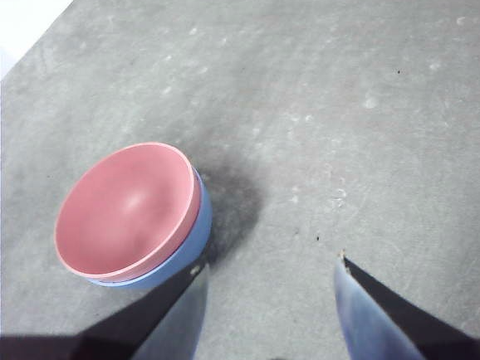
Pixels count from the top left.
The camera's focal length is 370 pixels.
Q: I'm curious how wide the red bowl at column 128, row 214 is.
A: Something like 0.140 m.
Q: How far is the red bowl at column 128, row 214 from where the picture was taken?
A: Maybe 0.428 m.
